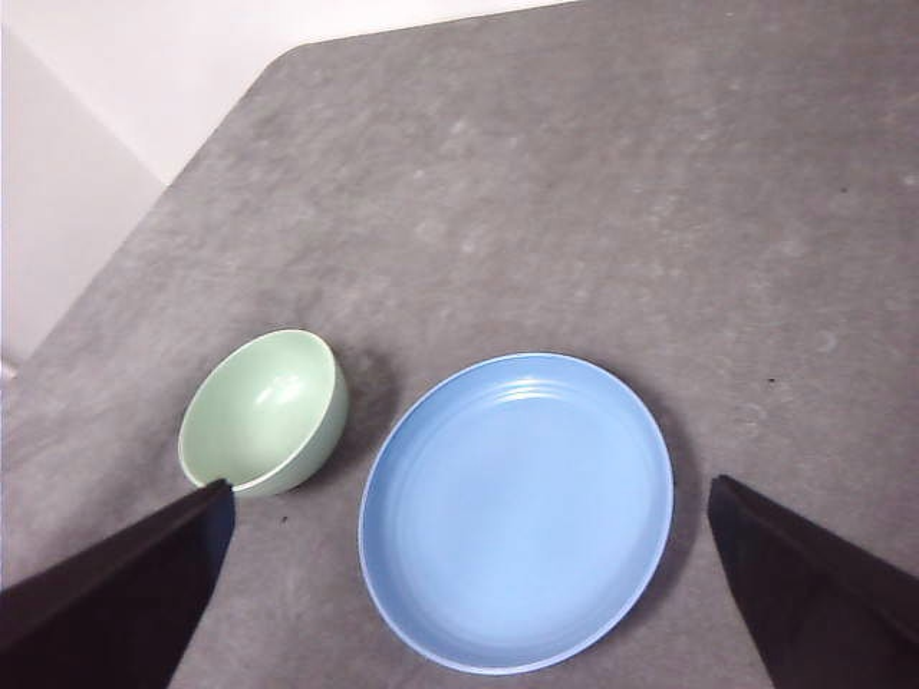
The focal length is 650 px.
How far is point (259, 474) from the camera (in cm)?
51.8
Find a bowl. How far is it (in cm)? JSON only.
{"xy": [266, 411], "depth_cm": 55.3}
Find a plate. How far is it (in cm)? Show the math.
Location: (517, 511)
Opposite edges: (396, 634), (635, 394)
Apparent span = sqrt((635 - 396)^2 + (634 - 394)^2) = 339 px
Real span ≈ 19.8 cm
Distance from the camera = focal length * real span / apparent span = 650 * 19.8 / 339 = 38.0 cm
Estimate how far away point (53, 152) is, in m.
1.232
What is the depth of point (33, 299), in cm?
134.0
